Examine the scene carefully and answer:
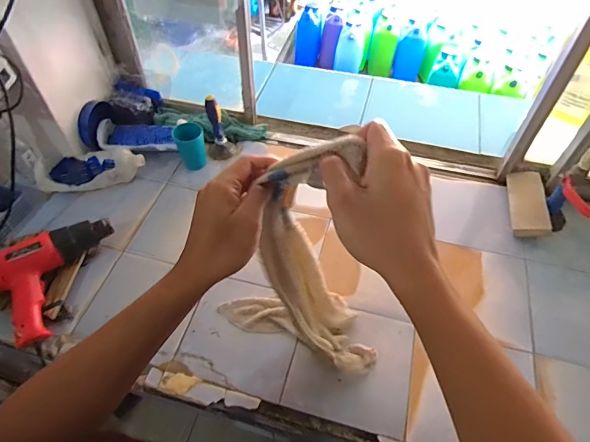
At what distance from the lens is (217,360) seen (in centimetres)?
69.6

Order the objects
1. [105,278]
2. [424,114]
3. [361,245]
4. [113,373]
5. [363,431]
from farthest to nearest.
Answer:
[424,114] → [105,278] → [363,431] → [113,373] → [361,245]

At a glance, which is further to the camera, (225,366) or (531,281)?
(531,281)

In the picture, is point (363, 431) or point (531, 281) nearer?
point (363, 431)

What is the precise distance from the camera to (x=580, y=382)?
69.5 cm

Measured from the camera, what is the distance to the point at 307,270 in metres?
0.557

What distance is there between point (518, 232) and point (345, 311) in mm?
417

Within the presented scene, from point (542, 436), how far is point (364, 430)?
0.423m

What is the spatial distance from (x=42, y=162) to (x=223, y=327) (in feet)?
1.916

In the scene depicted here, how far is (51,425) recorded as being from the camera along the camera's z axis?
0.338 meters

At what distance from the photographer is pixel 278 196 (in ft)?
1.319

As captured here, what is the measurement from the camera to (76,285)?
0.771 metres

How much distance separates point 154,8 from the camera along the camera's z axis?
0.892 meters

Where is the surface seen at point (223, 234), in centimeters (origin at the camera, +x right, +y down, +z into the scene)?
(-6.4, 1.2, 35.6)

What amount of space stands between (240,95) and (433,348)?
83.8cm

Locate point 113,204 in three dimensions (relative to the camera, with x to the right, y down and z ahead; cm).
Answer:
(-41.7, -3.7, 91.0)

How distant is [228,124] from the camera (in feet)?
3.361

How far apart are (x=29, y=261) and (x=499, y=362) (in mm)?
756

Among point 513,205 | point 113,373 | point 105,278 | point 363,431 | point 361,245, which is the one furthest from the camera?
point 513,205

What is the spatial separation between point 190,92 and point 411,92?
0.605 metres

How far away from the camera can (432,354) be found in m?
0.301

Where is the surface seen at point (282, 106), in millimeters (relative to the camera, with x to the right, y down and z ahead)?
(-38, -341, 1198)

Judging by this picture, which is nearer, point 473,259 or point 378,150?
point 378,150
